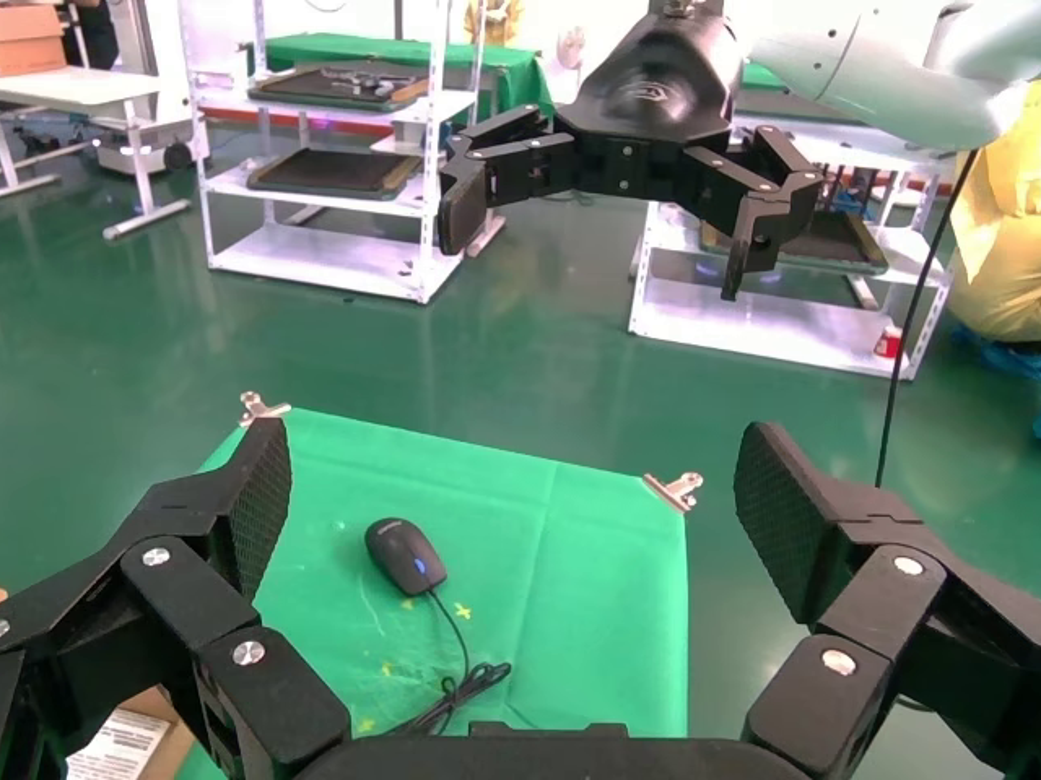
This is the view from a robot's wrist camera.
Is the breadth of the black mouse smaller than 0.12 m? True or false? true
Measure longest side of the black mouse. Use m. Somewhere around 0.09 m.
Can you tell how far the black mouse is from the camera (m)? That's 0.71 m.
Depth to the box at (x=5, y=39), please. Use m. I'd estimate 2.80 m.
